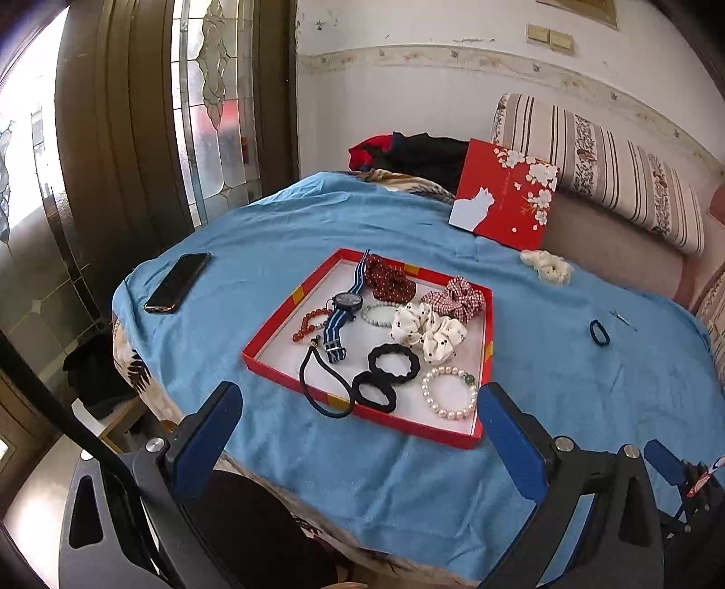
> For the black phone @ 179,281 and the red box lid @ 505,199, which is farther from the camera?
Probably the red box lid.
> Quick one: depth of pixel 345,345 in m? No need to be exact.
Close to 0.34 m.
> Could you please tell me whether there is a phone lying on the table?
Yes, there is.
> So which is further, pixel 479,370 or the striped-strap watch @ 346,303?
The more distant is the striped-strap watch @ 346,303.
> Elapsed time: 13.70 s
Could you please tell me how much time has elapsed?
The elapsed time is 13.70 s.
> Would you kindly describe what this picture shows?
A pair of gripper arms reaches towards a cloth-covered table holding an open box of hair ties, scrunchies, bracelets and a watch, with a phone and a few other items around it.
> How far into the scene is the white scrunchie @ 546,267, counting from the camera in m? No need to be exact.
It's about 0.48 m away.
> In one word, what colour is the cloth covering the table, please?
Blue
